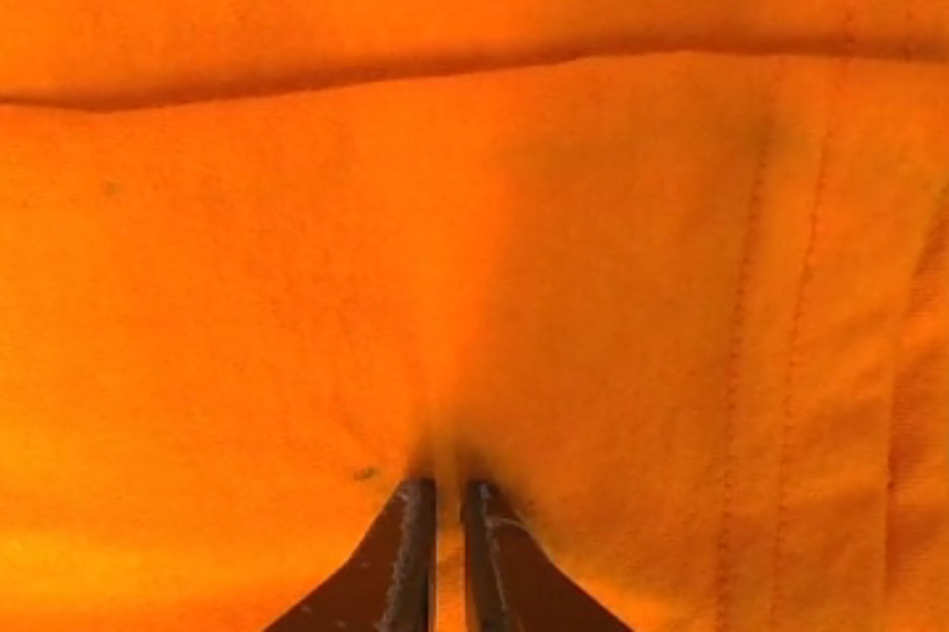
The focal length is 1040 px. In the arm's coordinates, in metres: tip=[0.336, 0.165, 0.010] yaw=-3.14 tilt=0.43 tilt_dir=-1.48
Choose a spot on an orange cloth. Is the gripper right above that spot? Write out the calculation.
Orange cloth: at (611, 30)
Going straight down, the gripper lands at: (447, 508)
Gap right in the image ≈ 0.020 m
Gap up in the image ≈ 0.065 m
Image right, in the arm's axes = (cos(yaw), sin(yaw)) = (cos(-3.14), sin(-3.14)) = (-1.000, -0.002)
Image up, in the arm's axes = (-sin(yaw), cos(yaw)) = (0.002, -1.000)
Move = gap right · image right + gap up · image up = 0.020 · (-1.000, -0.002) + 0.065 · (0.002, -1.000) = (-0.020, -0.065) m
New position = tip + move = (0.336, 0.165) + (-0.020, -0.065) = (0.316, 0.100) m
Length of the move = √((-0.020)² + (-0.065)²) = 0.068 m
Lined up (within 0.02 m)? 0.068 ≥ 0.02, so no
